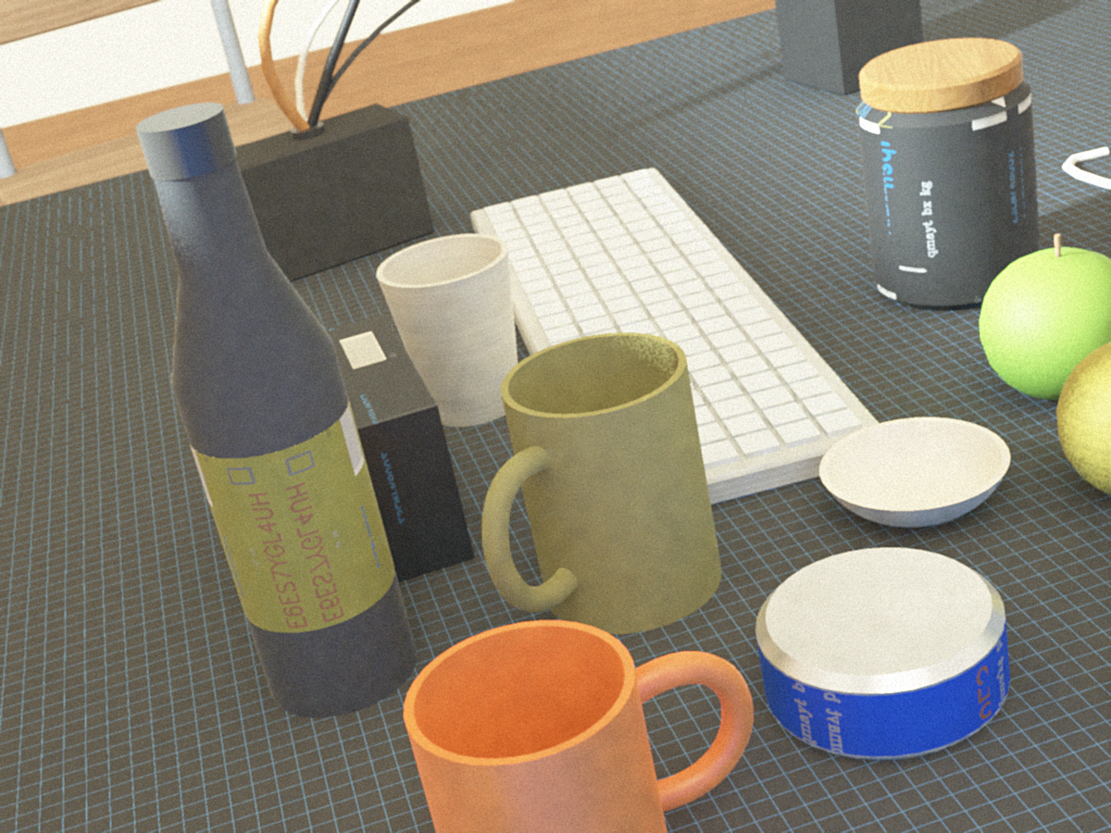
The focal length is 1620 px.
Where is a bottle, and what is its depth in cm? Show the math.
Location: (274, 438)
Opposite edges: (175, 108), (356, 710)
Size in the image = sqrt((356 - 175)^2 + (710 - 108)^2) = 629 px
Actual size ≈ 23.5 cm
Depth = focal length * actual size / size in the image = 1620 * 23.5 / 629 = 60.5 cm
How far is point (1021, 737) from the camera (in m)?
0.539
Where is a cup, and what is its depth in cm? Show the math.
Location: (455, 321)
Opposite edges: (440, 238), (456, 426)
Size in the image = sqrt((456 - 440)^2 + (426 - 238)^2) = 189 px
Actual size ≈ 9.9 cm
Depth = focal length * actual size / size in the image = 1620 * 9.9 / 189 = 84.9 cm
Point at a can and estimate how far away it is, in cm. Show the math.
Location: (884, 653)
Opposite edges: (761, 665), (1006, 643)
Size in the image = sqrt((1006 - 761)^2 + (665 - 643)^2) = 246 px
Actual size ≈ 8.2 cm
Depth = focal length * actual size / size in the image = 1620 * 8.2 / 246 = 54.0 cm
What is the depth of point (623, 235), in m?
0.986
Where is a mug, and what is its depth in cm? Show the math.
Location: (546, 708)
Opposite edges: (406, 726), (752, 726)
Size in the image = 752 - 406 = 346 px
Actual size ≈ 11.2 cm
Depth = focal length * actual size / size in the image = 1620 * 11.2 / 346 = 52.4 cm
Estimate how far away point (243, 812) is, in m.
0.581
